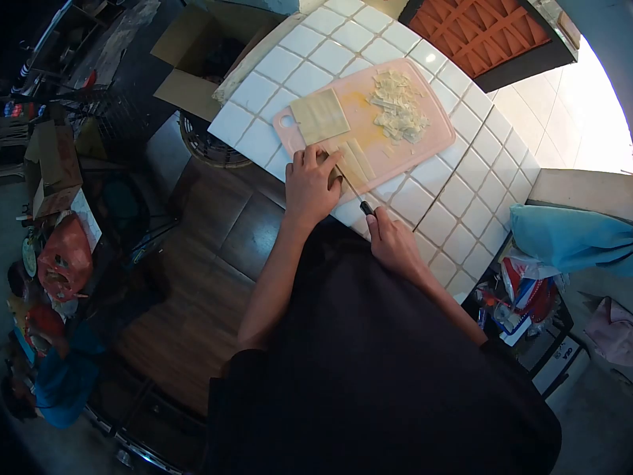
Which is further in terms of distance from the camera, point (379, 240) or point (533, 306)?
point (533, 306)

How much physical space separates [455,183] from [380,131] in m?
0.210

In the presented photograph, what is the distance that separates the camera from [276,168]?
479 mm

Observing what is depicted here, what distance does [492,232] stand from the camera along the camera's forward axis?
0.507m

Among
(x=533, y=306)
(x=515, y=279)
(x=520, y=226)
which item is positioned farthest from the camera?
(x=533, y=306)

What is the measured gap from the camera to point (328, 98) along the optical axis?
1.437ft

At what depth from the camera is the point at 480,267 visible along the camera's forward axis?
0.521 metres

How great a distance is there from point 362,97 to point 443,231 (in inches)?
13.67

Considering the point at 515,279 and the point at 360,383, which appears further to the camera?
the point at 515,279

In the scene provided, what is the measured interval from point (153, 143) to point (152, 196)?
391 millimetres

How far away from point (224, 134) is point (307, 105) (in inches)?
7.28

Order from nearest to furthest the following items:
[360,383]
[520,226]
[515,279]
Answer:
1. [360,383]
2. [520,226]
3. [515,279]

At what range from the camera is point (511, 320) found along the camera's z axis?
68.1 centimetres

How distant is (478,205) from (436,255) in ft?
0.545

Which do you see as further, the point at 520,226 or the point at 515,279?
the point at 515,279

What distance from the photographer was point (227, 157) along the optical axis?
3.100 ft

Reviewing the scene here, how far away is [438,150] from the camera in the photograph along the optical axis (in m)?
0.463

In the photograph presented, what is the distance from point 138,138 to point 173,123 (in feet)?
1.382

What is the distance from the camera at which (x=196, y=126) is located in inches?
35.44

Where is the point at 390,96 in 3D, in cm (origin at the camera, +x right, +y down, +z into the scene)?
(14.8, -29.6, 43.1)

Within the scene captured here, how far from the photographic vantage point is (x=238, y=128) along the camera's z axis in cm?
45.9

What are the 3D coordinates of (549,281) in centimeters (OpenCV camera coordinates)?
(94.3, 17.9, 63.3)

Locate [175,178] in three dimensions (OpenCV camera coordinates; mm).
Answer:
(-953, -390, 1403)
